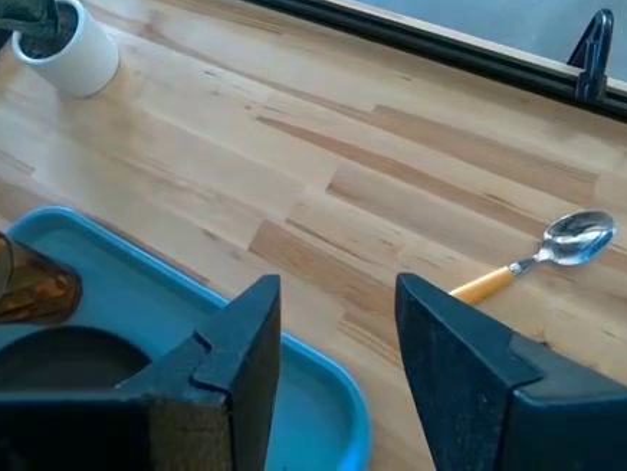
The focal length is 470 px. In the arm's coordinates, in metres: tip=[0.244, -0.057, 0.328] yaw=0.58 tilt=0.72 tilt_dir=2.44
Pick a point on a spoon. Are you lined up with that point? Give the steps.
Spoon: pixel (580, 234)
Where the gripper would land, going straight down: (402, 350)
Gap right in the picture ≈ 0.165 m
Gap up in the picture ≈ 0.098 m
Picture right, in the arm's axes = (cos(yaw), sin(yaw)) = (cos(0.58), sin(0.58)) = (0.836, 0.548)
Picture up, in the arm's axes = (-sin(yaw), cos(yaw)) = (-0.548, 0.836)
Move = gap right × picture right + gap up × picture up = 0.165 × (0.836, 0.548) + 0.098 × (-0.548, 0.836) = (0.084, 0.172) m
New position = tip + move = (0.244, -0.057) + (0.084, 0.172) = (0.328, 0.115) m
Distance to move = √(0.084² + 0.172²) = 0.191 m
Lined up (within 0.02 m)? 0.191 ≥ 0.02, so no
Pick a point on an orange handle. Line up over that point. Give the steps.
Orange handle: pixel (486, 284)
Where the gripper would land, going straight down: (402, 350)
Gap right in the picture ≈ 0.081 m
Gap up in the picture ≈ 0.057 m
Picture right, in the arm's axes = (cos(yaw), sin(yaw)) = (cos(0.58), sin(0.58)) = (0.836, 0.548)
Picture up, in the arm's axes = (-sin(yaw), cos(yaw)) = (-0.548, 0.836)
Move = gap right × picture right + gap up × picture up = 0.081 × (0.836, 0.548) + 0.057 × (-0.548, 0.836) = (0.036, 0.092) m
New position = tip + move = (0.244, -0.057) + (0.036, 0.092) = (0.280, 0.035) m
Distance to move = √(0.036² + 0.092²) = 0.099 m
Already lined up (within 0.02 m)? 0.099 ≥ 0.02, so no
